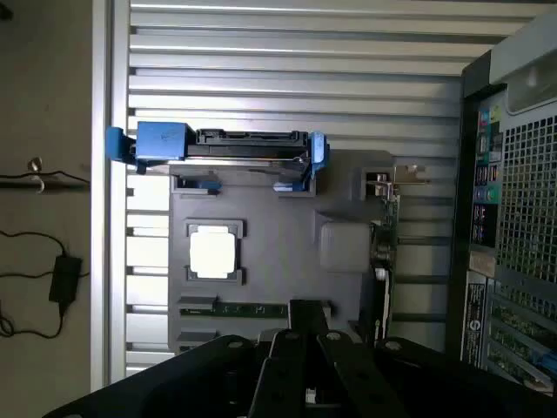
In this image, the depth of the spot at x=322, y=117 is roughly 34 centimetres.
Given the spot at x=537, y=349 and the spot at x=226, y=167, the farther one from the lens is the spot at x=537, y=349.
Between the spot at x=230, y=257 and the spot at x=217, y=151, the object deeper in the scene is the spot at x=230, y=257.
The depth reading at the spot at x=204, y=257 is 32 centimetres.
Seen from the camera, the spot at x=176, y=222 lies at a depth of 34 centimetres.
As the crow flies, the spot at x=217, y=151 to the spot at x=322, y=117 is 18 centimetres.
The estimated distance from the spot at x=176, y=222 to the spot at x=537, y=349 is 32 centimetres.
